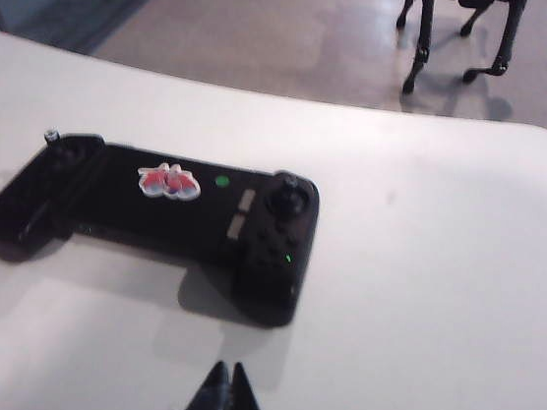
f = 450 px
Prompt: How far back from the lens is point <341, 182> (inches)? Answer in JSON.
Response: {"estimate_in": 14.3}

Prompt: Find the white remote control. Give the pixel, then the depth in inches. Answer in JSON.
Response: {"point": null, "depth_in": null}

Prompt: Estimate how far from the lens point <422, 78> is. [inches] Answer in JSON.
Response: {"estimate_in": 67.7}

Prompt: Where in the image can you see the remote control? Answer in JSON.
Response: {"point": [161, 220]}

